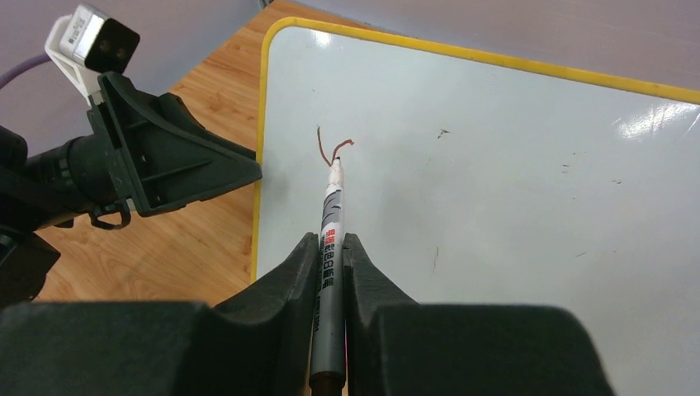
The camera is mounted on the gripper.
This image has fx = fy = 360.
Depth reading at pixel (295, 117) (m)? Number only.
0.256
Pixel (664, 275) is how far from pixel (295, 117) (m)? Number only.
0.247
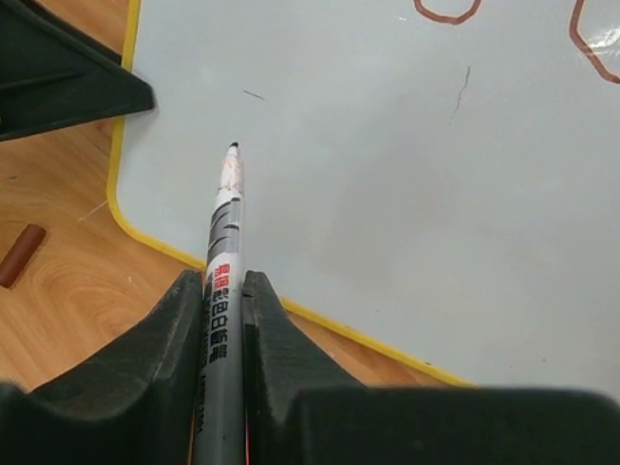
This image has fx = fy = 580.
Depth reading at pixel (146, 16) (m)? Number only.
0.263
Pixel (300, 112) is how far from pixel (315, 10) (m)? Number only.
0.045
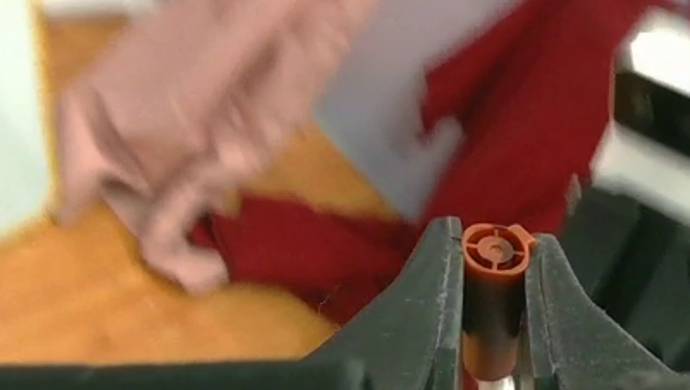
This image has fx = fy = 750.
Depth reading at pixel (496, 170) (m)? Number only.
0.689
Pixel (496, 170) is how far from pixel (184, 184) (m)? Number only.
0.274
